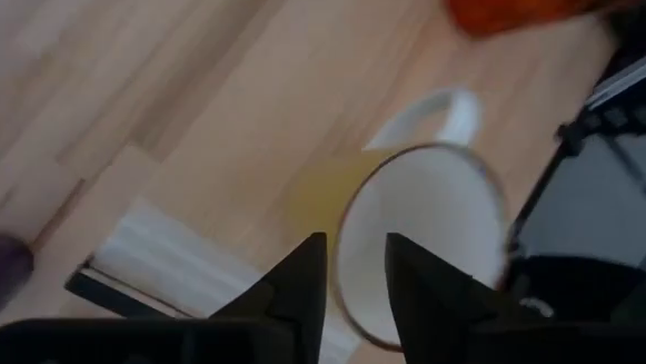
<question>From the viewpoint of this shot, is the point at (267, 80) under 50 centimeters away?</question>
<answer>Yep.</answer>
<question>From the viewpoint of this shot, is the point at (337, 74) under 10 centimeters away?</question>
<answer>Nope.</answer>
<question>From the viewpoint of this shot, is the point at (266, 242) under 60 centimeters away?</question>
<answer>Yep.</answer>
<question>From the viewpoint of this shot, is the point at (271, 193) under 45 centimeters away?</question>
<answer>Yep.</answer>
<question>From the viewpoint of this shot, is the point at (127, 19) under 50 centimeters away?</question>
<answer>Yep.</answer>
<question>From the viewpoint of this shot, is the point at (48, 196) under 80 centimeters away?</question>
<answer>Yep.</answer>
